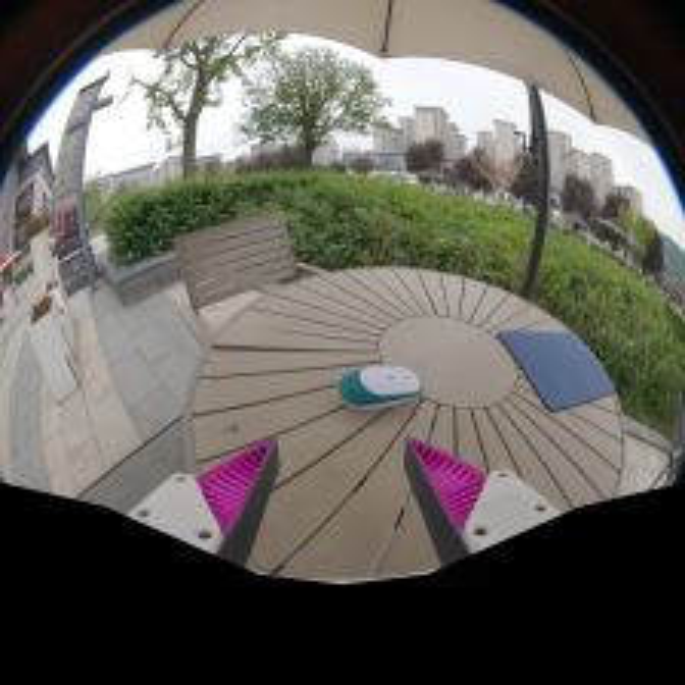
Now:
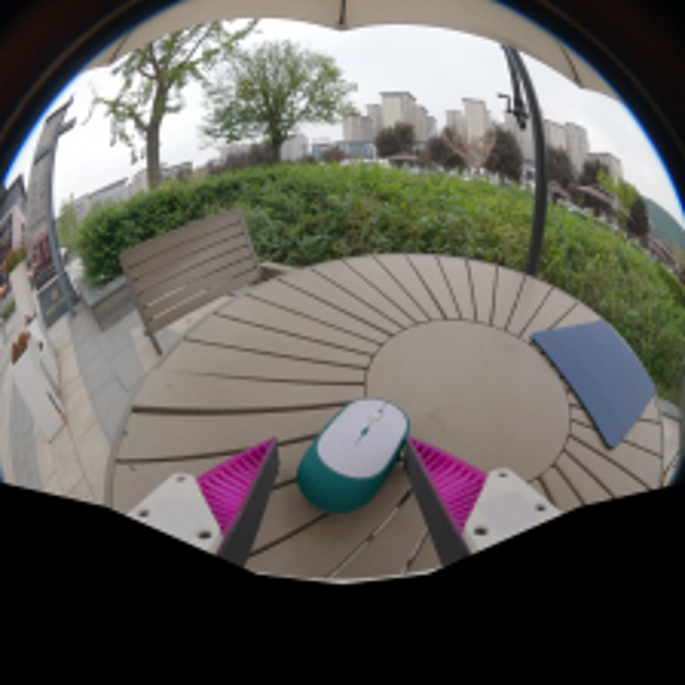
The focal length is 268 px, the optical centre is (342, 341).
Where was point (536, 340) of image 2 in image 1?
[501, 336]
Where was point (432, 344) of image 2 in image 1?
[424, 328]
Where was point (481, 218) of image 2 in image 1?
[493, 244]
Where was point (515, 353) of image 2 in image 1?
[482, 341]
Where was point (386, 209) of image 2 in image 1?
[408, 227]
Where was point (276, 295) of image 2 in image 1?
[317, 287]
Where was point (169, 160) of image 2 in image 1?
[199, 150]
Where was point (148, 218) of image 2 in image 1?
[181, 207]
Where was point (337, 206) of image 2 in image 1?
[364, 219]
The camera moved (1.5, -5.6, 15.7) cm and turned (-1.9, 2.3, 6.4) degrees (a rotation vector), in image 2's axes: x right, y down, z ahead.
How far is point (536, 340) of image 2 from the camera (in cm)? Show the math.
Same point in image 1: (501, 336)
Lens distortion: too large to triangulate
Depth: about 28.7 cm
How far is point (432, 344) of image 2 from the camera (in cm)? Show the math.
Same point in image 1: (424, 328)
Lens distortion: small
With the camera's turn undone = (424, 328) rotated by (1.9, -2.3, -6.4) degrees = (410, 311)
Disparity in y = 311 - 344 = -33 px
Pixels from centre = 311 - 341 = -30 px
Depth = (focal length * move down - pixels from centre * move ahead) / disparity = (268 * (-5.6) - (-30) * 15.7) / (-33) = (-1500.8 - (-471)) / (-33) = -1029.8 / (-33) = 31.2 cm
